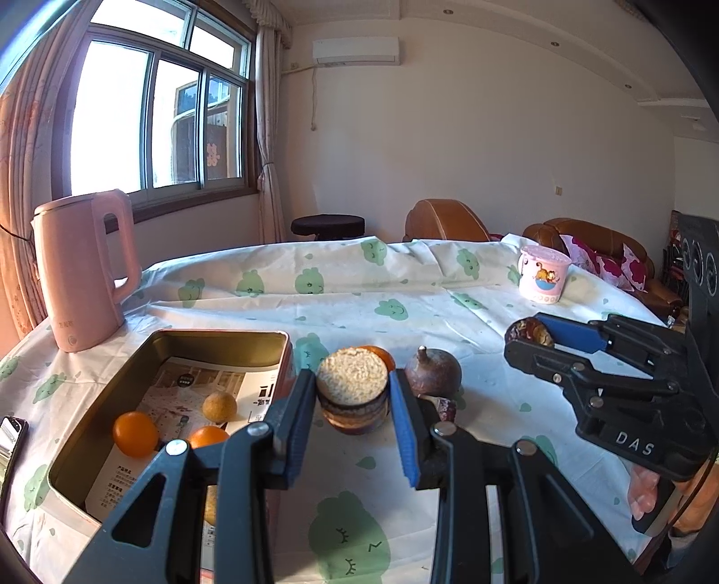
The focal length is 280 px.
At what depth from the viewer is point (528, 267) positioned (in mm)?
407

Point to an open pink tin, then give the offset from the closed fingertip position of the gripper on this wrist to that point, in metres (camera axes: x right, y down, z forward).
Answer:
(179,354), offset (-0.180, 0.015, 0.114)

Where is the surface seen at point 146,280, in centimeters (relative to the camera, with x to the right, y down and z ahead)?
(-34.6, -4.6, 36.8)

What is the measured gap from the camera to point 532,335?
0.14 metres

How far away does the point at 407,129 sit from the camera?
2059mm

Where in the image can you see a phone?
(11, 438)

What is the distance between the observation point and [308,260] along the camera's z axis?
42.8 centimetres

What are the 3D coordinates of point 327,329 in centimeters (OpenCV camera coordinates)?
(-2.8, 2.5, 31.4)

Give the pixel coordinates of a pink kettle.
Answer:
(85, 274)

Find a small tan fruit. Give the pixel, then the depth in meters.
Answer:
(219, 406), 0.181 meters

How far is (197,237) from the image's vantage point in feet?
4.81

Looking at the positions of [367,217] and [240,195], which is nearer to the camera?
[240,195]

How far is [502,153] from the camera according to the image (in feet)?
6.58

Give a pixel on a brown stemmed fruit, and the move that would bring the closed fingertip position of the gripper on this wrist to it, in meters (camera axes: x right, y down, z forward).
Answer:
(433, 373), offset (0.063, 0.015, 0.070)

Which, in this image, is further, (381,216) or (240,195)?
(381,216)

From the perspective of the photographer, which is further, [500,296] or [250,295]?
[500,296]

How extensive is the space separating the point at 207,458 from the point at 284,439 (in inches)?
0.99

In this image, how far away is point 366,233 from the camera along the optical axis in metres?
2.54

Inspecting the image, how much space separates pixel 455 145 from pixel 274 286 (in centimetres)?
243.8

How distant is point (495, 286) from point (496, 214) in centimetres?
231.1

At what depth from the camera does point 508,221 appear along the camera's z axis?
89.86 inches

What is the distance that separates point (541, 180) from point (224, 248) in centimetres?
292.2
